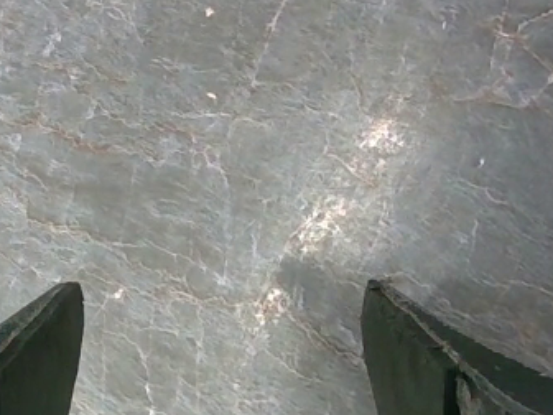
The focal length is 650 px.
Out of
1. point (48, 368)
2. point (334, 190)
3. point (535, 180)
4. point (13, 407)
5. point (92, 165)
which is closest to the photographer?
point (13, 407)

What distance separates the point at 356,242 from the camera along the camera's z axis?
7.00 inches

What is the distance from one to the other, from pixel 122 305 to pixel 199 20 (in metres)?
0.096

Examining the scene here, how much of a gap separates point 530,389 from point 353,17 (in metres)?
0.120

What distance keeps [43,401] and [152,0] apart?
14.1cm

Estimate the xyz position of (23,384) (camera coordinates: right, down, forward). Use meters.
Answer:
(-0.042, 0.029, 0.103)

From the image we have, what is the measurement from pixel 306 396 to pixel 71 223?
103 millimetres

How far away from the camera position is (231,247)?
0.195m

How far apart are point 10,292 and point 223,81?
0.117 meters

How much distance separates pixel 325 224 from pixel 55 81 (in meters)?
0.116

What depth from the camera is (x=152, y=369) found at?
0.208 meters

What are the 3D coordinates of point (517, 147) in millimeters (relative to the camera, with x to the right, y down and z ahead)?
(58, -14, 161)

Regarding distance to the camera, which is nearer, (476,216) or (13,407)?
(13,407)

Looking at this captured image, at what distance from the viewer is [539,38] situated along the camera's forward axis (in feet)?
0.521

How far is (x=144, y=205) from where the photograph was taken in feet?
0.689

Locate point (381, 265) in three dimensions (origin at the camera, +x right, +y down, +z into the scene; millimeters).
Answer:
(28, 16, 175)

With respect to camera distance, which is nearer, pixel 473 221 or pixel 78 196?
pixel 473 221

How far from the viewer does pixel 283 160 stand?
18.8cm

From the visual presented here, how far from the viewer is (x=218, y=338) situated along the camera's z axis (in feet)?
0.645

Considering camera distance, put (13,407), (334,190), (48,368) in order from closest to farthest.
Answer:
(13,407), (48,368), (334,190)

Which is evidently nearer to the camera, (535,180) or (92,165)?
(535,180)

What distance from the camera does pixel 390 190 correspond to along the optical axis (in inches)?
6.85

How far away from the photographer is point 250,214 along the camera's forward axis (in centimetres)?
19.2
